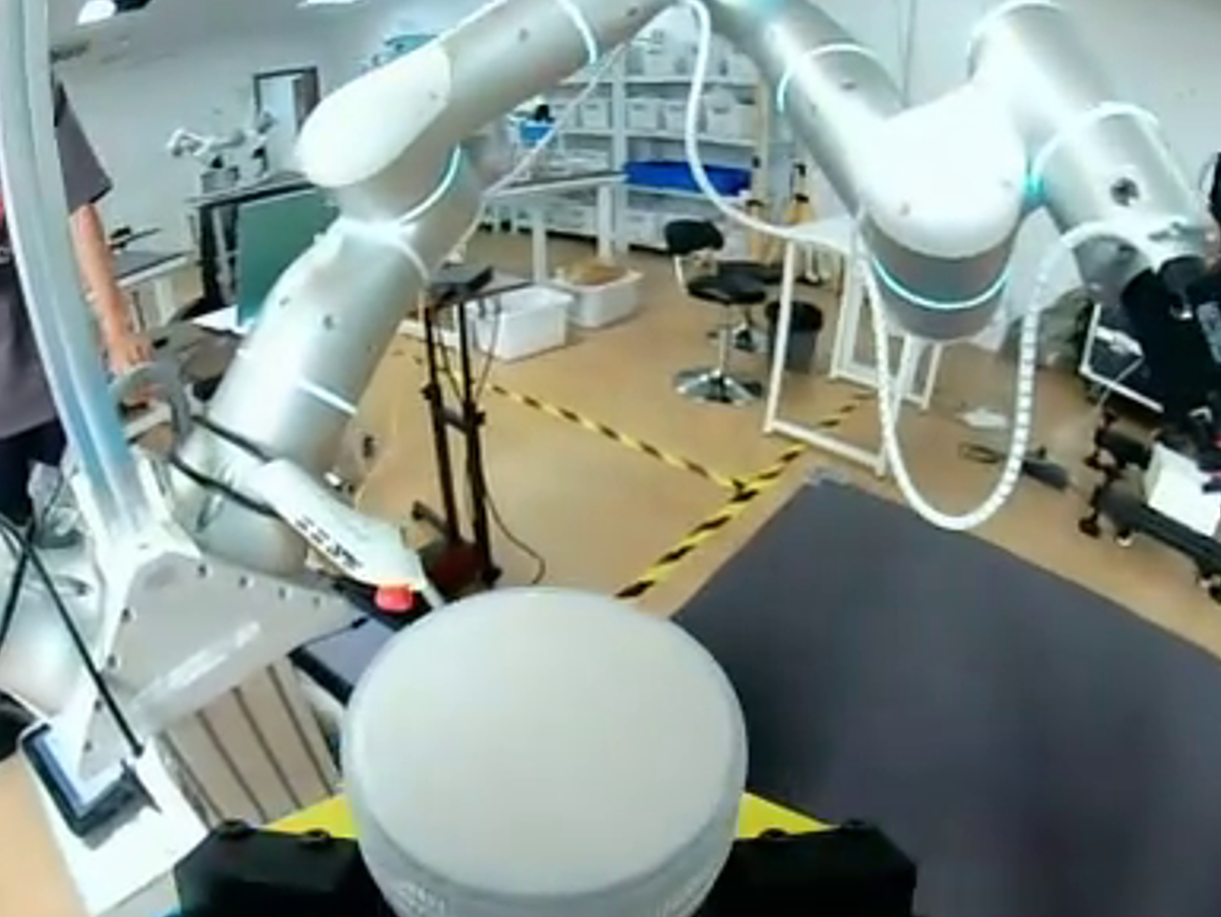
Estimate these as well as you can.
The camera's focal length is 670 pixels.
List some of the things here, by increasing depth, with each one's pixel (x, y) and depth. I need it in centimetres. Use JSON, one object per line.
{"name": "black tripod", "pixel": [458, 560], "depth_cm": 158.0}
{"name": "black office chair", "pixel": [692, 245], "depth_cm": 238.1}
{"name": "white plastic bin", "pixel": [524, 322], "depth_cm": 271.1}
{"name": "white plastic bin", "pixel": [604, 296], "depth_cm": 299.7}
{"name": "white plastic bin", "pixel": [651, 55], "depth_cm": 361.3}
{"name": "blue storage bin", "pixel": [670, 176], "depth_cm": 379.1}
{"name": "white storage shelf", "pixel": [635, 109], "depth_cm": 389.7}
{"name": "white plastic bin", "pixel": [645, 226], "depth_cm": 415.5}

